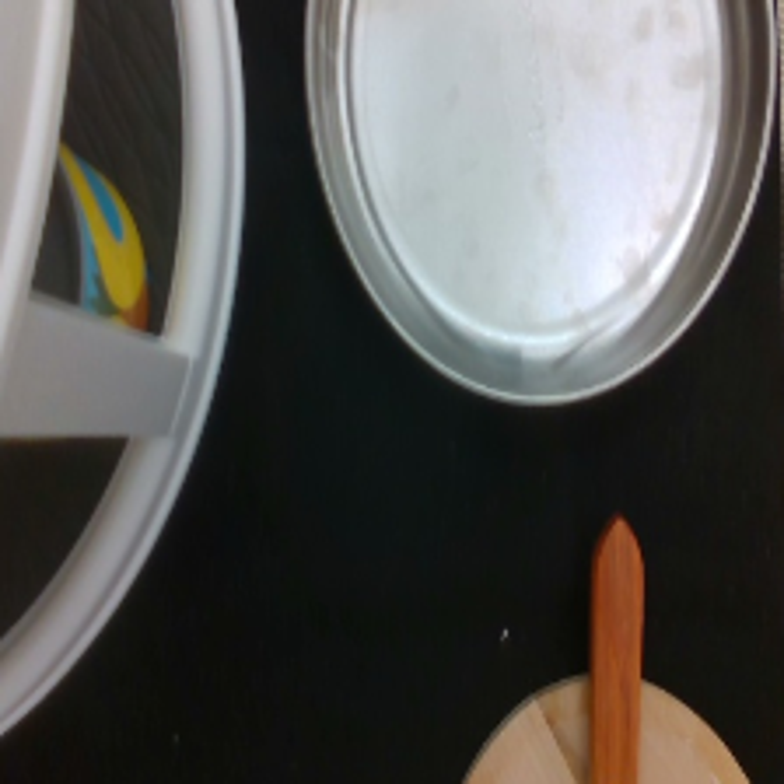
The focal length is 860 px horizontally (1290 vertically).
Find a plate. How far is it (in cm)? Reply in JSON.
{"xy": [537, 183], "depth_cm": 31.6}
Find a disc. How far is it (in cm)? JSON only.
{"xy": [551, 743], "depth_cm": 31.1}
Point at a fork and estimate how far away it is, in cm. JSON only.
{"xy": [617, 649], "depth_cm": 30.4}
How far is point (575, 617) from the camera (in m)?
0.313
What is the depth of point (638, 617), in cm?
30.4
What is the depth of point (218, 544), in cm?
31.3
